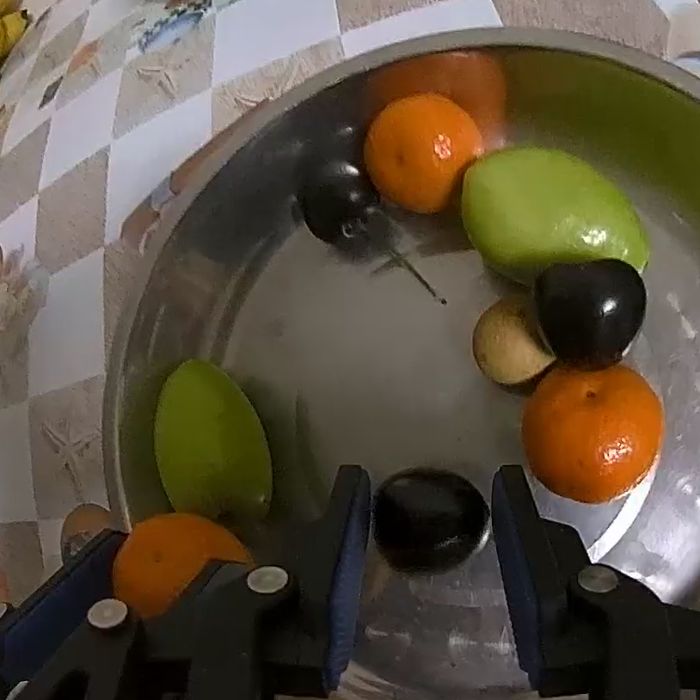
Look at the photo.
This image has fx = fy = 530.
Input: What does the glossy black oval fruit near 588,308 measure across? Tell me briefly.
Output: I'd put it at 2.5 cm.
